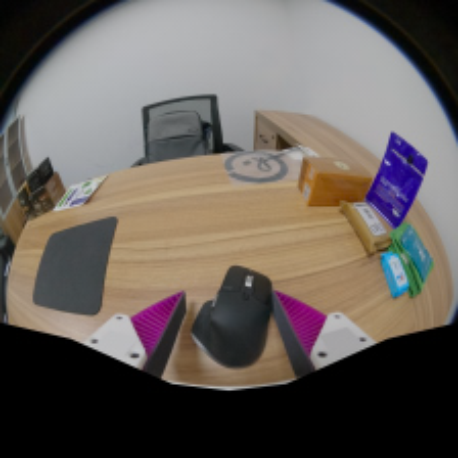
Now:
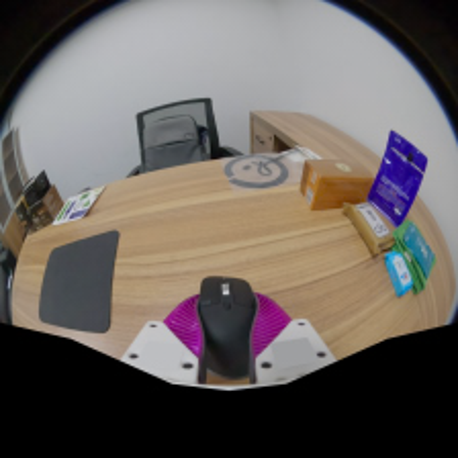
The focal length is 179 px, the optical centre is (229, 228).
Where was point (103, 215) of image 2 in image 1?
[103, 203]
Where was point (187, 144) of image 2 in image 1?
[190, 138]
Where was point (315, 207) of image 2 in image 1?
[312, 203]
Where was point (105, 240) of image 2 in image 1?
[103, 226]
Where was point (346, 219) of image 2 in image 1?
[342, 217]
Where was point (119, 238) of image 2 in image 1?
[117, 224]
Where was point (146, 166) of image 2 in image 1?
[149, 159]
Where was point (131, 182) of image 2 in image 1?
[133, 172]
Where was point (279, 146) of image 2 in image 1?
[281, 144]
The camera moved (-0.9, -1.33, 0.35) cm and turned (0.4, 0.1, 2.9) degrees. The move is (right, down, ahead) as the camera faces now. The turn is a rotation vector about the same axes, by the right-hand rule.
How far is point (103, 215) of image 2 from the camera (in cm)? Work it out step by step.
Match in image 1: (103, 203)
Lens distortion: too large to triangulate
Estimated depth ≈ 35.1 cm
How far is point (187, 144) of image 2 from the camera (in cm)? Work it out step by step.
Match in image 1: (190, 138)
Lens distortion: too large to triangulate
Estimated depth ≈ 75.5 cm
